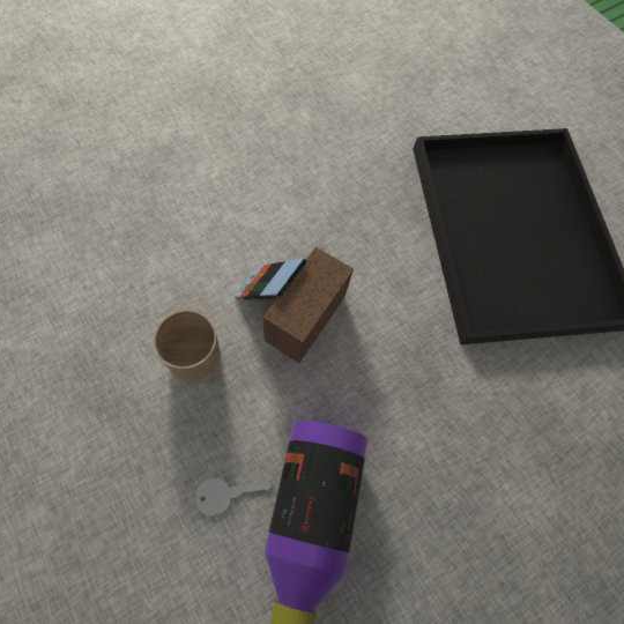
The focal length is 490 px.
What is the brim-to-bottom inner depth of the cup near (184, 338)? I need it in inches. 2.0 inches.
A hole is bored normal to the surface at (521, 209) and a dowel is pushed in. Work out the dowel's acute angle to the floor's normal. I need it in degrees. 0 degrees.
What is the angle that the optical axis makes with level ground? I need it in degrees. 67 degrees.
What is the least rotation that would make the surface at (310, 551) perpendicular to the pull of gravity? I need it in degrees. 0 degrees.
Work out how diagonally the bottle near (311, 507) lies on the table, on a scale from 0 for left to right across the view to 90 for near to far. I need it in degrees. 78 degrees.
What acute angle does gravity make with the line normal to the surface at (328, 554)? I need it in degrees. 26 degrees.
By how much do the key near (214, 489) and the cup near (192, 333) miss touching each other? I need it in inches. 3.1 inches.
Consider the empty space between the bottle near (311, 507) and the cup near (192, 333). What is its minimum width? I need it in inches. 3.2 inches.
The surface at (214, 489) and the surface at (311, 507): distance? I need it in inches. 3.7 inches.
